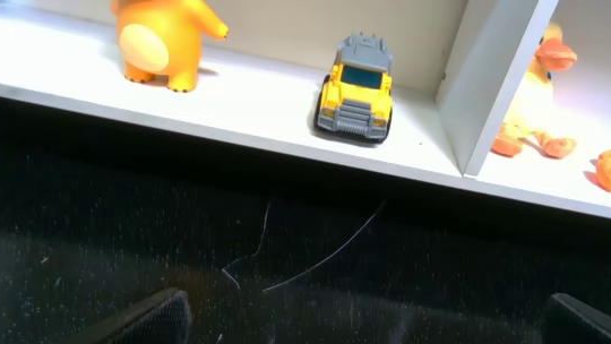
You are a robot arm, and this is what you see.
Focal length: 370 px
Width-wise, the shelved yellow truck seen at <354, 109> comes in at 2.2 in.
